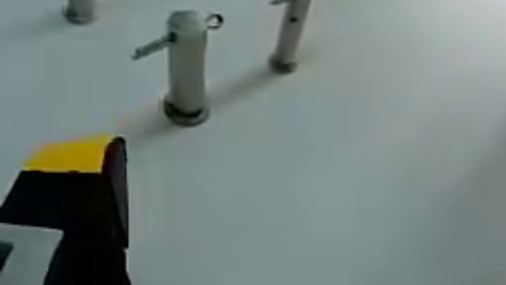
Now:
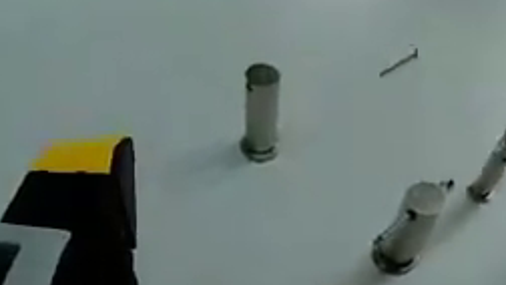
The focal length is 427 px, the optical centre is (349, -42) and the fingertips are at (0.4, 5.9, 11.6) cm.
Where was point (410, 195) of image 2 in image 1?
[171, 20]
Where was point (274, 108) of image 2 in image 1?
out of view
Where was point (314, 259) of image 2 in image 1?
[109, 105]
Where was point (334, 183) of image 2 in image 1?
[141, 44]
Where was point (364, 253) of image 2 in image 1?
[155, 104]
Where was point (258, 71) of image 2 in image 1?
out of view
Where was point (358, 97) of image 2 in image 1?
out of view
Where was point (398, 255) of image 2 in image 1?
[183, 104]
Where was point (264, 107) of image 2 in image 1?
out of view
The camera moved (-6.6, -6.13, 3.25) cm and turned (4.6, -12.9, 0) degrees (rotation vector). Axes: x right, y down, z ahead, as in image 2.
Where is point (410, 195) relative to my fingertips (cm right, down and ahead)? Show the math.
In image 1: (171, 20)
Lens distortion: too large to triangulate
Depth ≈ 16.8 cm
Right of the camera ≈ 2.7 cm
Down from the camera ≈ 10.6 cm
Offset = (right, down, depth) - fingertips = (2.7, 10.6, 16.8) - (0.4, 5.9, 11.6) = (2.3, 4.7, 5.2) cm
Would closing now pinch that exact spot? no
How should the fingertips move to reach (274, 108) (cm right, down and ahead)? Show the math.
In image 1: out of view, so can't triangulate
Depth ≈ 23.1 cm
Right of the camera ≈ -4.3 cm
Down from the camera ≈ 8.6 cm
Offset = (right, down, depth) - fingertips = (-4.3, 8.6, 23.1) - (0.4, 5.9, 11.6) = (-4.7, 2.7, 11.5) cm
Would closing now pinch that exact spot? no
